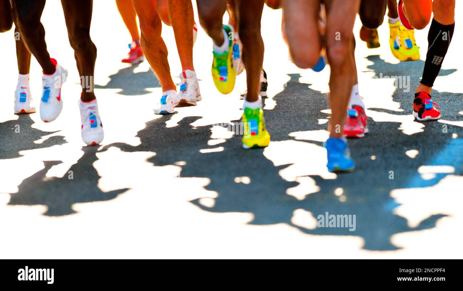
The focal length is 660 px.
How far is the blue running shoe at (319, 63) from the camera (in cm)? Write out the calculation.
Edge pixels: (324, 56), (313, 71)
Real size parallel to the image plane ≈ 13.6 cm
Size in pixels = √((324 − 313)² + (71 − 56)²) = 19 px
Depth = focal length × real size ÷ size in pixels = 660 × 13.6 ÷ 19 = 472.4 cm
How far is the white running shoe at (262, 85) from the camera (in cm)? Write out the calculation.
Edge pixels: (265, 71), (240, 99)
Real size parallel to the image plane ≈ 36.9 cm
Size in pixels = √((265 − 240)² + (99 − 71)²) = 38 px
Depth = focal length × real size ÷ size in pixels = 660 × 36.9 ÷ 38 = 640.9 cm
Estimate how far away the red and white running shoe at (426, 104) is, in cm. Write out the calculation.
Edge pixels: (424, 91), (424, 121)
Real size parallel to the image plane ≈ 22.2 cm
Size in pixels = 121 − 91 = 30 px
Depth = focal length × real size ÷ size in pixels = 660 × 22.2 ÷ 30 = 488.4 cm
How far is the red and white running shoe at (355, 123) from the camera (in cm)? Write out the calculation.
Edge pixels: (355, 105), (355, 138)
Real size parallel to the image plane ≈ 23.4 cm
Size in pixels = 138 − 105 = 33 px
Depth = focal length × real size ÷ size in pixels = 660 × 23.4 ÷ 33 = 468.0 cm
